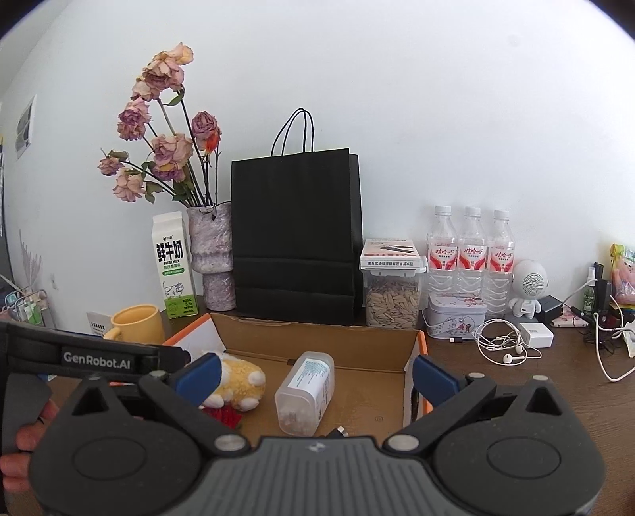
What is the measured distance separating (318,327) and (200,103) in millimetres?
653

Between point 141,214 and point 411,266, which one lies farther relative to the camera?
point 141,214

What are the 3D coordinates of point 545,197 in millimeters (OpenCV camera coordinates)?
(480, -189, 465)

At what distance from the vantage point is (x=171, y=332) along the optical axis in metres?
0.551

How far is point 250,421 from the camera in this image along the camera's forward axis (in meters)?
0.319

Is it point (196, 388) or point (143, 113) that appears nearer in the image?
point (196, 388)

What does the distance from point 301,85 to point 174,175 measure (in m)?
0.336

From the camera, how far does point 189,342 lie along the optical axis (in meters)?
0.392

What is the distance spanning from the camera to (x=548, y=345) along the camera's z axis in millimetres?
400

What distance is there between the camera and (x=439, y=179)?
0.530 m

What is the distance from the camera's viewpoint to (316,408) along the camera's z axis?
28.2 centimetres

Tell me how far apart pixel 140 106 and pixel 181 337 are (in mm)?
428

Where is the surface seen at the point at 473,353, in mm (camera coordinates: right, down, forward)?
(254, 108, 429)

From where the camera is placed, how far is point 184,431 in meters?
0.059

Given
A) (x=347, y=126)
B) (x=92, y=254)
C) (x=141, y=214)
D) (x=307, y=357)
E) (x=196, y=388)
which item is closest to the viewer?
(x=196, y=388)

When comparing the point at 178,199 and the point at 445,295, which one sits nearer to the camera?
the point at 445,295

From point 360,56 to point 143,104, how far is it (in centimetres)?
45.2

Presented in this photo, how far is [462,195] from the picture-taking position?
0.524 m

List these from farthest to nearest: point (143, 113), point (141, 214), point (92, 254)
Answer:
point (92, 254) > point (141, 214) > point (143, 113)

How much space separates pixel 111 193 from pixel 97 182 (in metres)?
0.118

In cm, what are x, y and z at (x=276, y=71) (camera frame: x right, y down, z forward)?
(-9.7, -49.8, 54.5)

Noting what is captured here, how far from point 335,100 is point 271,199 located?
0.858 ft

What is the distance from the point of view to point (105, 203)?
2.703 ft
